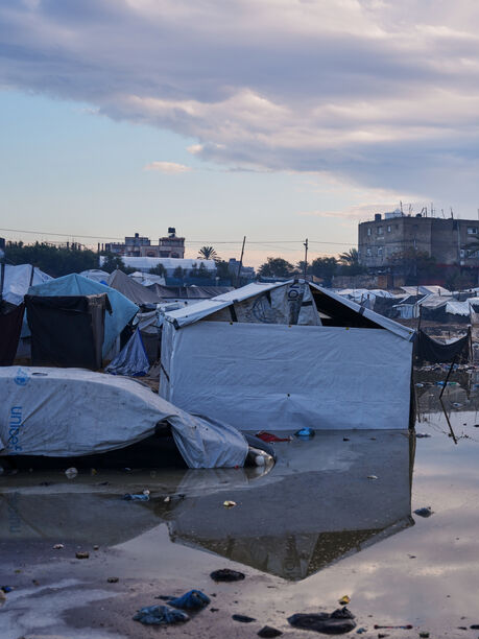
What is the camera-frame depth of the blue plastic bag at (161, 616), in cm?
673.0
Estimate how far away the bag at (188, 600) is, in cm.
862.1
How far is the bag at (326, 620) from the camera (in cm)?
664.0
